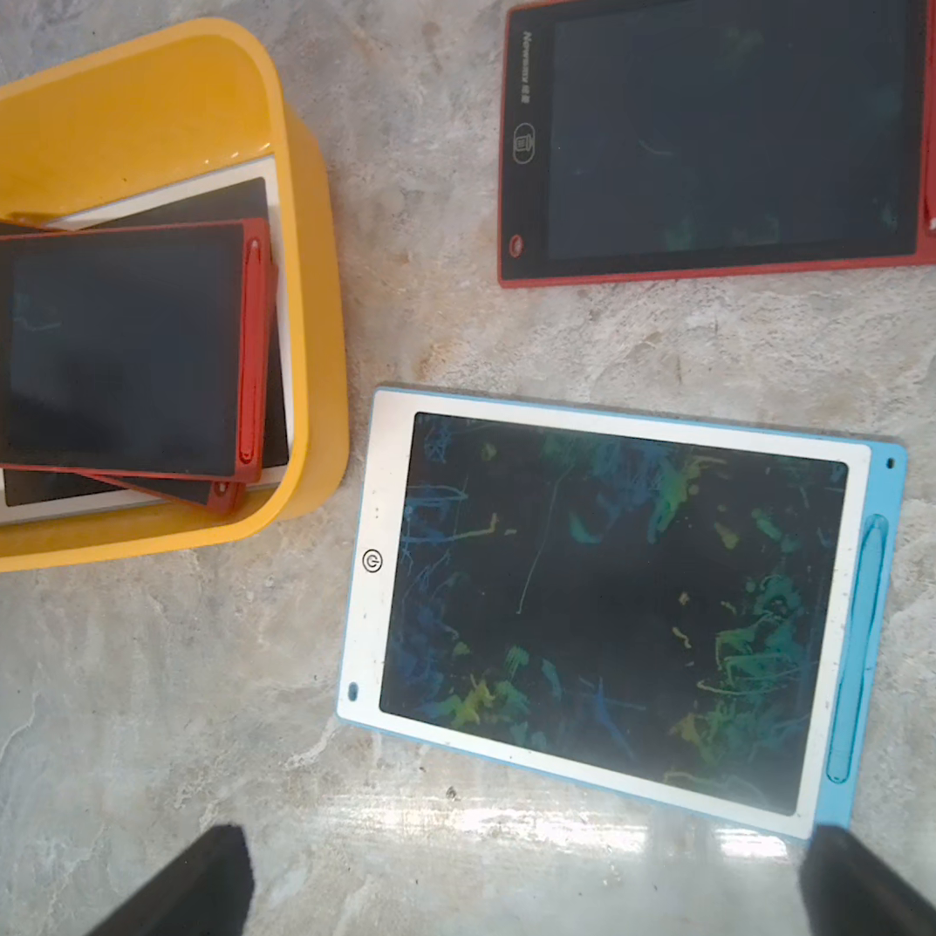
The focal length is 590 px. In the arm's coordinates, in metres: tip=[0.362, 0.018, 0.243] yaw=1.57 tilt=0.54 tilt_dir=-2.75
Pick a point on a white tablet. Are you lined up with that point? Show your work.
White tablet: pixel (601, 594)
Going straight down, the gripper lands at: (634, 639)
Offset right in the picture ≈ -0.018 m
Offset up in the picture ≈ 0.022 m
Picture right, in the arm's axes = (cos(yaw), sin(yaw)) = (cos(1.57), sin(1.57)) = (0.001, 1.000)
Picture up, in the arm's axes = (-sin(yaw), cos(yaw)) = (-1.000, 0.001)
Move = offset right × picture right + offset up × picture up = -0.018 × (0.001, 1.000) + 0.022 × (-1.000, 0.001) = (-0.022, -0.018) m
Goal = tip + move = (0.362, 0.018) + (-0.022, -0.018) = (0.340, 0.000) m
Distance to move = √((-0.022)² + (-0.018)²) = 0.028 m
Lined up (within 0.02 m)? 0.028 ≥ 0.02, so no
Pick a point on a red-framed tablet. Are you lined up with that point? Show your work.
Red-framed tablet: pixel (723, 136)
Going straight down, the gripper lands at: (634, 639)
Offset right in the picture ≈ 0.045 m
Offset up in the picture ≈ 0.239 m
Picture right, in the arm's axes = (cos(yaw), sin(yaw)) = (cos(1.57), sin(1.57)) = (0.001, 1.000)
Picture up, in the arm's axes = (-sin(yaw), cos(yaw)) = (-1.000, 0.001)
Move = offset right × picture right + offset up × picture up = 0.045 × (0.001, 1.000) + 0.239 × (-1.000, 0.001) = (-0.239, 0.045) m
Goal = tip + move = (0.362, 0.018) + (-0.239, 0.045) = (0.123, 0.063) m
Distance to move = √((-0.239)² + 0.045²) = 0.243 m
Lined up (within 0.02 m)? 0.243 ≥ 0.02, so no
